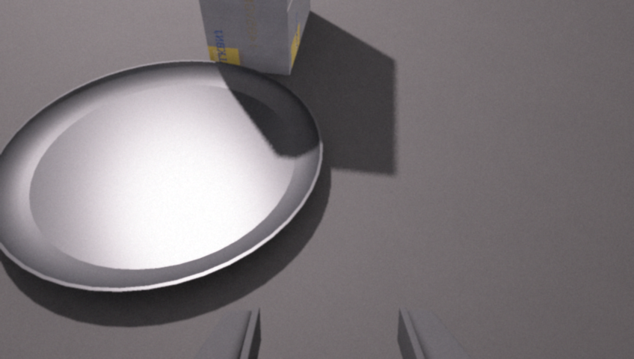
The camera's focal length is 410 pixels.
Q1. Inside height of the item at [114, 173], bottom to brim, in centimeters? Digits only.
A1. 0.9

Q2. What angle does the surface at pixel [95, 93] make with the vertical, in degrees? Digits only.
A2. 59

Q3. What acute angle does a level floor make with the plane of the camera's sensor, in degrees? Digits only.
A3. 42

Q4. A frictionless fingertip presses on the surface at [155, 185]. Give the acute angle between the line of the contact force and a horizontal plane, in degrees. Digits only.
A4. 90

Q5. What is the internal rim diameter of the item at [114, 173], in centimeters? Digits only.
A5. 16.2

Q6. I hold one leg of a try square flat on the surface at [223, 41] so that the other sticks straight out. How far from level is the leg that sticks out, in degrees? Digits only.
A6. 0

